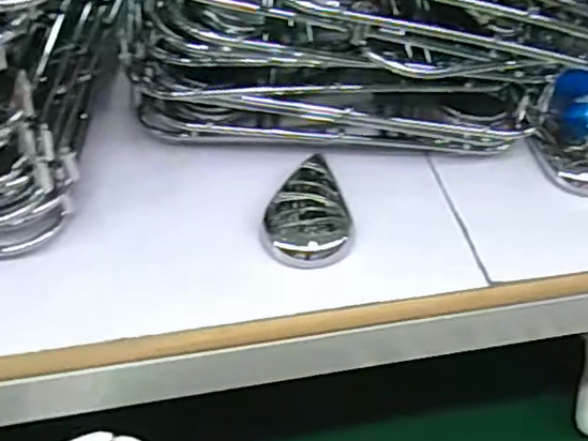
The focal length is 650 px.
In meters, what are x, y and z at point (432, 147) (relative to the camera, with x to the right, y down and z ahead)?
(0.087, -0.046, 0.407)

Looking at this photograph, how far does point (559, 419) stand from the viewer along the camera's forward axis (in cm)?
79.9

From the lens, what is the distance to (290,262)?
0.35 m

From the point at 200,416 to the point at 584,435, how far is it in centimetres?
46.5

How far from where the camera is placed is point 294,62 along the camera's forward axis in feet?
1.26

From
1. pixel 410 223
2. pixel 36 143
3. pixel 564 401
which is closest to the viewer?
pixel 36 143

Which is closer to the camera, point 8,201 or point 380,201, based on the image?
point 8,201

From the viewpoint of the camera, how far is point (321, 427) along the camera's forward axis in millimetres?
856

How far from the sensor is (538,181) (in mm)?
394

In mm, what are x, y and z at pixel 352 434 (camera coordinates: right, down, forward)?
(77, 280, 854)

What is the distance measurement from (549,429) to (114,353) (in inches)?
25.85

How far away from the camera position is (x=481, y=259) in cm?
34.8

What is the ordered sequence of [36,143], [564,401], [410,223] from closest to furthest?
[36,143] < [410,223] < [564,401]

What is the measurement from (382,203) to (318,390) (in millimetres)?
538

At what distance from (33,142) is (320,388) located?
0.62 metres

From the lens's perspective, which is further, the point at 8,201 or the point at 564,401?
the point at 564,401

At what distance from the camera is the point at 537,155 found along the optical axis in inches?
16.03

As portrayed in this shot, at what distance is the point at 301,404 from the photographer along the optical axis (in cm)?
85.4

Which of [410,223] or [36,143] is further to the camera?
[410,223]

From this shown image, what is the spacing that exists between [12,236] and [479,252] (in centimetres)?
24.9

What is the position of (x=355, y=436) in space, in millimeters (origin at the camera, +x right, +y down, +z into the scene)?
(80, 282, 852)

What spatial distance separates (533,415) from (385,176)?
0.56 m

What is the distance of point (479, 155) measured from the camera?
0.41 meters
